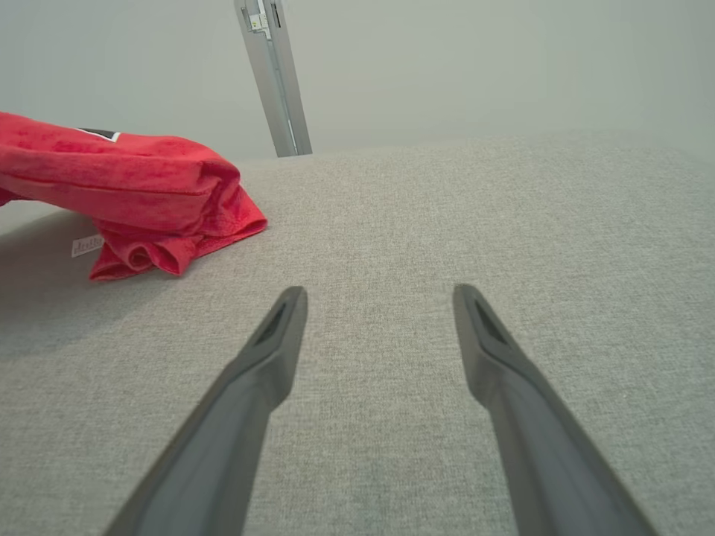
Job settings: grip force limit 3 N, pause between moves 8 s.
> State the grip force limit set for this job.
The grip force limit is 3 N.
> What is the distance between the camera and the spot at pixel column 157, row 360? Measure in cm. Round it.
21 centimeters.
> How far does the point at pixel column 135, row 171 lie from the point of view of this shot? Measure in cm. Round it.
22 centimeters.
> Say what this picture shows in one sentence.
A crumpled red cloth item with a small pale tag lies on a grey fabric-like surface, with two grey gripper fingers in the foreground.
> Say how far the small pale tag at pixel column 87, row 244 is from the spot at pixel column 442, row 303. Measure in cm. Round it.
29 centimeters.
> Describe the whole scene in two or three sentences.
Two grey gripper fingers reach in from the bottom over a wide, textured grey surface. A bunched-up red cloth item with a small pale tag lies at the left. Behind the surface is a plain pale backdrop with a metallic upright strip near the top.
